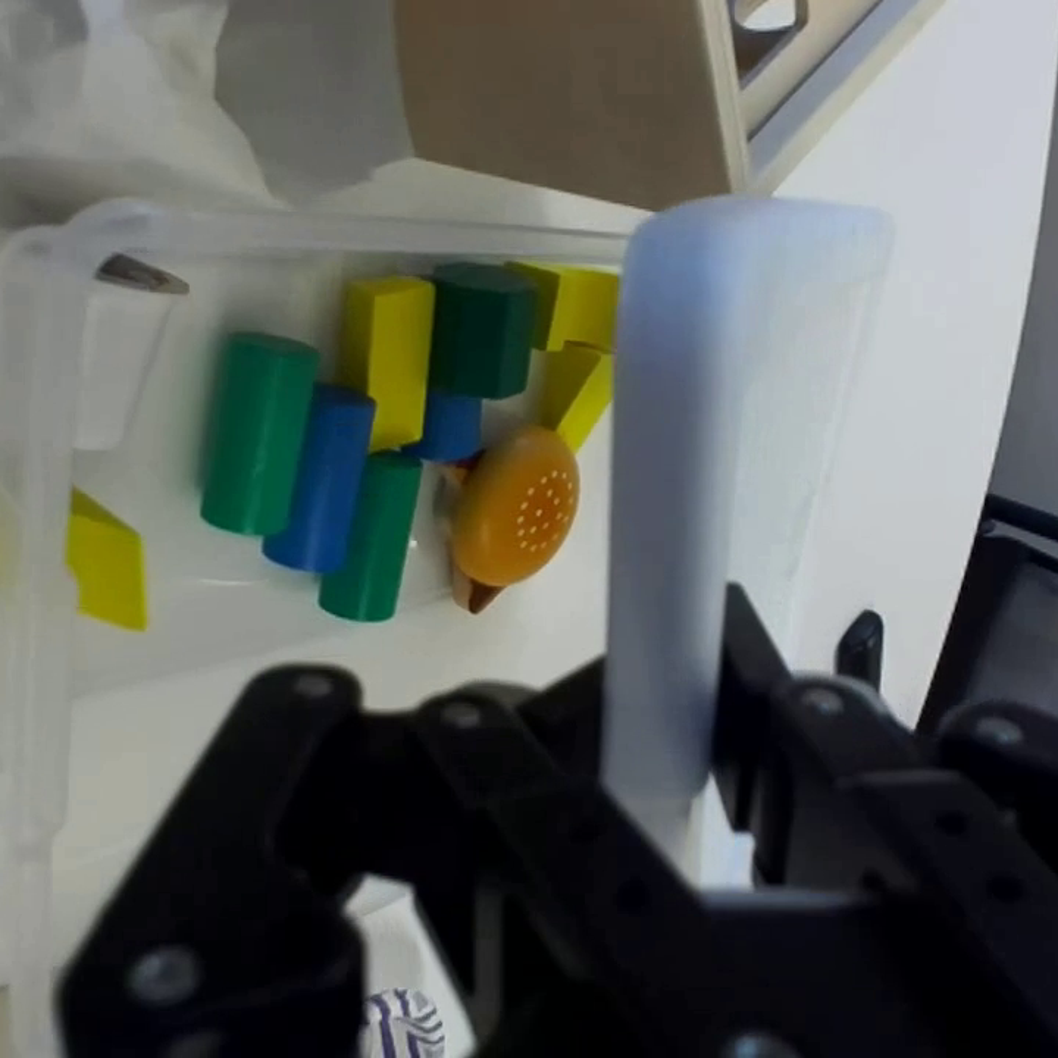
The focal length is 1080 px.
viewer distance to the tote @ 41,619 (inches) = 10.5
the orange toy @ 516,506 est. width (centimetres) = 7.4
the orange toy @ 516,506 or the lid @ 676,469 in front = lid
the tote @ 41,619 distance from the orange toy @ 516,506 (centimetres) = 23.6
